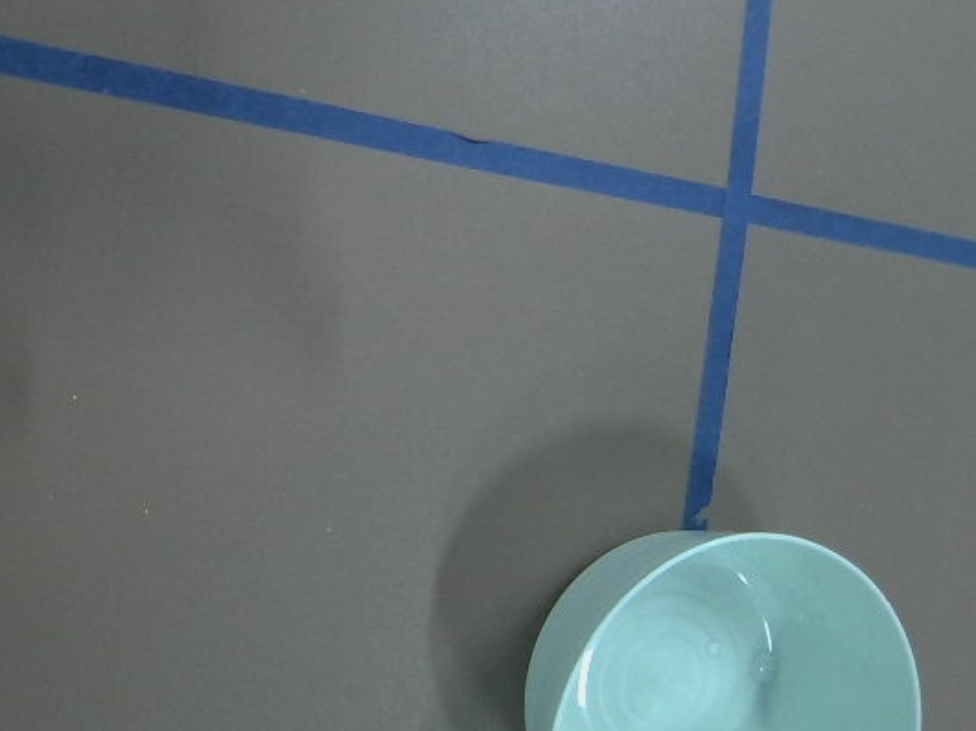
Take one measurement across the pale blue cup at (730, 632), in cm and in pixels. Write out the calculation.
Actual span ~ 10.6 cm
Edges: (542, 632), (903, 632)
Span in the image = 903 - 542 = 361 px
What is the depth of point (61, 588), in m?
0.232
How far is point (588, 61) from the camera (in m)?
0.271
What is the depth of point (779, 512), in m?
0.292
